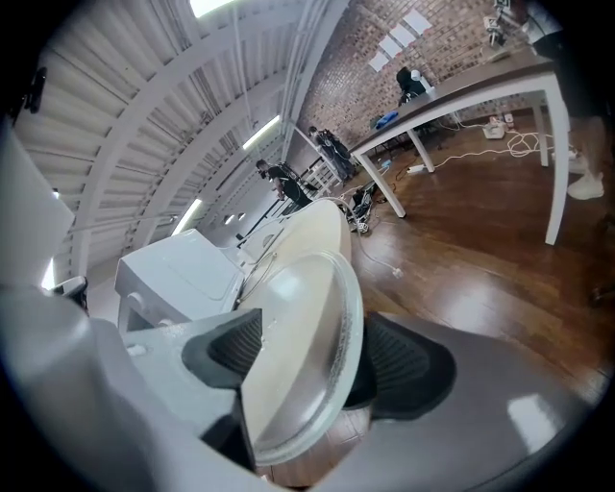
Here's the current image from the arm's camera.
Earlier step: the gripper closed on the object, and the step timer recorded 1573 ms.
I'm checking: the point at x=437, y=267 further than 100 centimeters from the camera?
No
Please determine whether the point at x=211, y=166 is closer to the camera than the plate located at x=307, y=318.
No
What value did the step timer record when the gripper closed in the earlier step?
1573 ms
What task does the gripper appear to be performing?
Holding or moving a round, dish-like object
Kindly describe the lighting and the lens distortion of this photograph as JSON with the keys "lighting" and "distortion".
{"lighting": "bright indoor ceiling lights", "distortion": "strong fisheye curvature"}
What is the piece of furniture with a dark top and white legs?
It is a table standing on the wooden floor.
